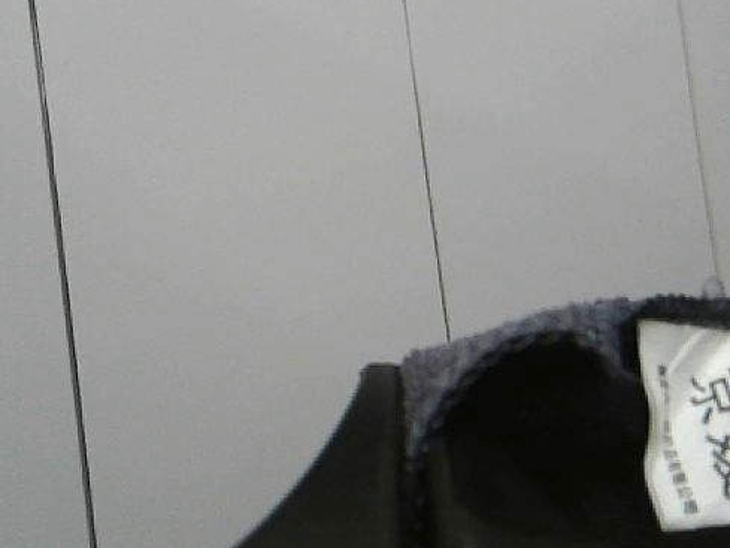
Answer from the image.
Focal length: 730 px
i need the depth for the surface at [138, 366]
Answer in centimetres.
51.4
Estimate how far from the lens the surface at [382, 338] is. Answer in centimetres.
57.3
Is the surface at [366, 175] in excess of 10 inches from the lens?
yes
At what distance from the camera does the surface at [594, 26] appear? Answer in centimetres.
63.1
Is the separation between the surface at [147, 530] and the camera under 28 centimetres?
no
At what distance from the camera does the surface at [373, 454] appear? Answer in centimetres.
8.9
